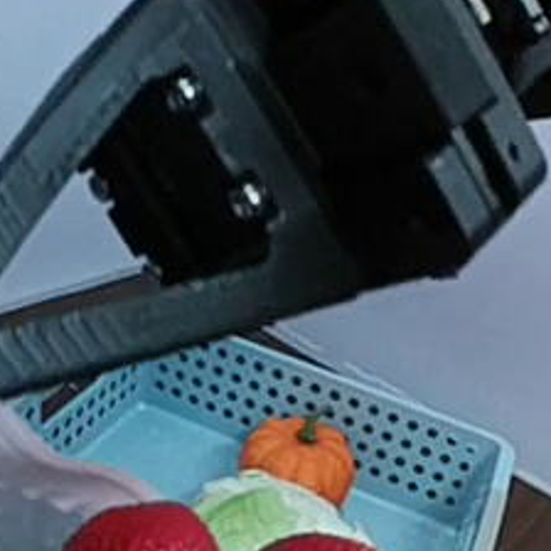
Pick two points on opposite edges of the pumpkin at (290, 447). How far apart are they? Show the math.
True size ≈ 7.5 cm
Edges: (251, 432), (355, 472)
Size in pixels = √((355 − 251)² + (472 − 432)²) = 111 px
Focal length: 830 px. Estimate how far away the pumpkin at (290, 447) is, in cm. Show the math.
Depth = focal length × true size / size in pixels = 830 × 7.5 / 111 = 56.1 cm
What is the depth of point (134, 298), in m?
0.132
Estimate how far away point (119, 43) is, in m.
0.129
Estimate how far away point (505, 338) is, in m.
0.705
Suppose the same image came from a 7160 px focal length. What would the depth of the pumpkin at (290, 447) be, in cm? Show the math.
Depth = focal length × true size / size in pixels = 7160 × 7.5 / 111 = 483.8 cm
